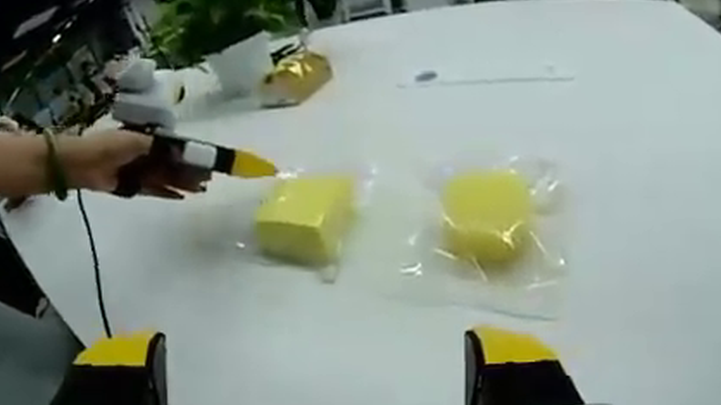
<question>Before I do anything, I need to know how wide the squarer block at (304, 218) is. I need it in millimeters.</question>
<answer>The squarer block at (304, 218): about 91 mm.</answer>
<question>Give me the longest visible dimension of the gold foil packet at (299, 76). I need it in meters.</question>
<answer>My estimate is 0.158 m.</answer>
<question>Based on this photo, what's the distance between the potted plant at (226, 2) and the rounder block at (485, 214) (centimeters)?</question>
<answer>approx 70.8 cm</answer>
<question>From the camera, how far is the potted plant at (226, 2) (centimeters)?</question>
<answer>The camera is 72.4 cm from the potted plant at (226, 2).</answer>
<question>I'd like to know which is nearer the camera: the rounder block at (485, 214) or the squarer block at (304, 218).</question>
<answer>Closer: the rounder block</answer>
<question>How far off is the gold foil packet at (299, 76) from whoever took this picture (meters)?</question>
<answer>Estimated at 0.669 m.</answer>
